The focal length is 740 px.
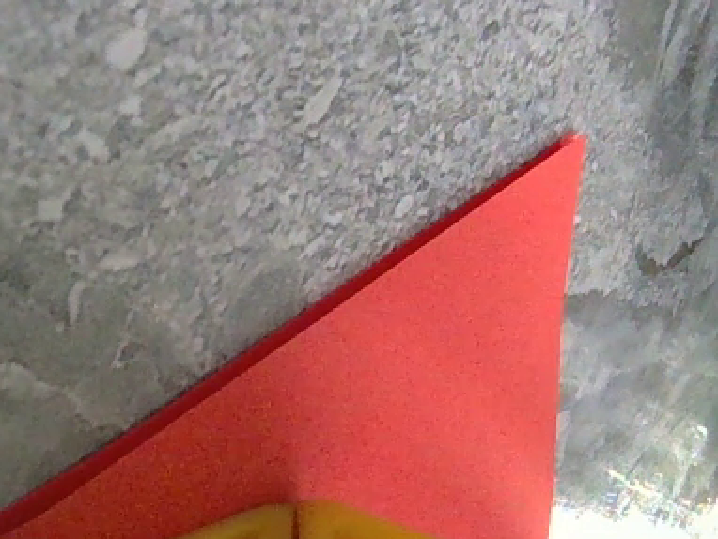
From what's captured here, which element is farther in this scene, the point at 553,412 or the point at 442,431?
the point at 553,412

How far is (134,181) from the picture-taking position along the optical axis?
0.198ft

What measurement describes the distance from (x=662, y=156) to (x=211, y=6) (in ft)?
0.37

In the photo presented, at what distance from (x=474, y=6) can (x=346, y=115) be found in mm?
23

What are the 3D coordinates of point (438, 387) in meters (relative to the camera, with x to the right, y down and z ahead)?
(0.011, 0.017, 0.108)

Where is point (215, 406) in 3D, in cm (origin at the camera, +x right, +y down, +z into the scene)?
(-1.5, 1.4, 7.4)

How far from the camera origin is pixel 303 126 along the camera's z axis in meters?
0.07

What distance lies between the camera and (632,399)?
0.18 metres

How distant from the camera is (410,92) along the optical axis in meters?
0.08

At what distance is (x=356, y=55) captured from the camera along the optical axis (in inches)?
2.98

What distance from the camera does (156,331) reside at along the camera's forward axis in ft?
0.22

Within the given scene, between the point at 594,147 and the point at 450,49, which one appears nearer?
the point at 450,49

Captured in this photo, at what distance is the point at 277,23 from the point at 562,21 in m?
0.05

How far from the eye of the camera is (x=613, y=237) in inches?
5.63

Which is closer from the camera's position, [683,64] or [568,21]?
[568,21]

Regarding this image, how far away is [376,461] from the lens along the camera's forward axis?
0.10 meters

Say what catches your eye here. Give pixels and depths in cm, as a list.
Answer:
- paper (423,374): 10.4 cm
- table (47,96): 5.2 cm

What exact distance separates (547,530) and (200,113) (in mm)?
133
